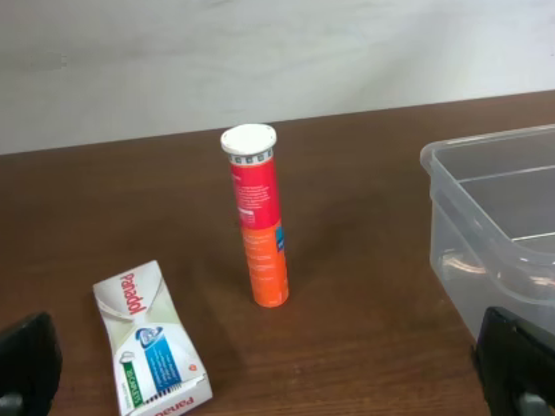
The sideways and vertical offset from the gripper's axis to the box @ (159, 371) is 6 cm left and 14 cm down.
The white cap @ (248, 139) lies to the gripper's left.
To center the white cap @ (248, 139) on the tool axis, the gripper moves 1 cm left and 2 cm down.
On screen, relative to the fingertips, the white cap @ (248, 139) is higher.
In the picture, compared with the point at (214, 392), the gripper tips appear higher.
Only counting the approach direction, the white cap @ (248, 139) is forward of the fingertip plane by 18 cm.
